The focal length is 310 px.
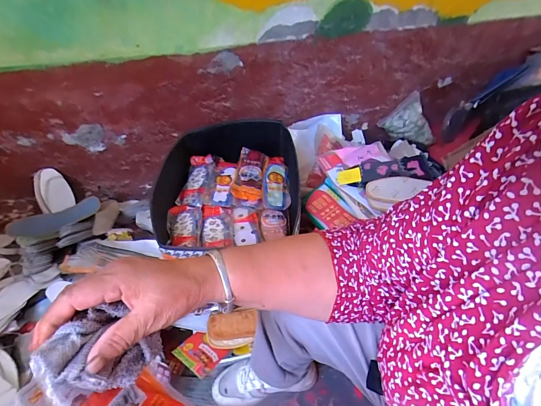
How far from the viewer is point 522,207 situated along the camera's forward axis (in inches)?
7.44

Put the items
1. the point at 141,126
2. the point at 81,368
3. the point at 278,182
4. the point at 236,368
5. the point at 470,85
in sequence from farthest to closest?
1. the point at 470,85
2. the point at 141,126
3. the point at 278,182
4. the point at 236,368
5. the point at 81,368

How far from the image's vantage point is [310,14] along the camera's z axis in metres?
0.954

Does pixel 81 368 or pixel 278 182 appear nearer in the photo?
pixel 81 368

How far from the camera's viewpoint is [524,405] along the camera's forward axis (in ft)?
0.604

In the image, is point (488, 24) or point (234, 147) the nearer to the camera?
point (234, 147)

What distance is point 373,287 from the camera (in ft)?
1.081

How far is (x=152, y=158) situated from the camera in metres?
1.112

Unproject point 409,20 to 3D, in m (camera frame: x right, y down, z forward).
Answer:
(0.496, -0.650, 1.098)

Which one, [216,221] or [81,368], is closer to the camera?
[81,368]

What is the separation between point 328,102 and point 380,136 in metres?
0.352

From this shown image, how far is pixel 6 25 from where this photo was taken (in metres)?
0.756

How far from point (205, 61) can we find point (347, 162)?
0.560 metres

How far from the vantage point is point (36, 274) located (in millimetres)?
740

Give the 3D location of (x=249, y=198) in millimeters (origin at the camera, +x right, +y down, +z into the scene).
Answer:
(-56, -13, 841)

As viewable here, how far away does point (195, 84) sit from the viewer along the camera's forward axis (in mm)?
1002

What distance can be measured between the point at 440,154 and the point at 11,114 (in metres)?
1.688

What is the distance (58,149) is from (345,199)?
885 millimetres

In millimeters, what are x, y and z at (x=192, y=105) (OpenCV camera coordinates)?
(-264, -332, 1047)

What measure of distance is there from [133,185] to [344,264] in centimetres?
99.4

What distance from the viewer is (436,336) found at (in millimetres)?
237

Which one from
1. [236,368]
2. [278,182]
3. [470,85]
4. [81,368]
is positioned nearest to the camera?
[81,368]

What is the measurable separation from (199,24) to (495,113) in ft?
3.800
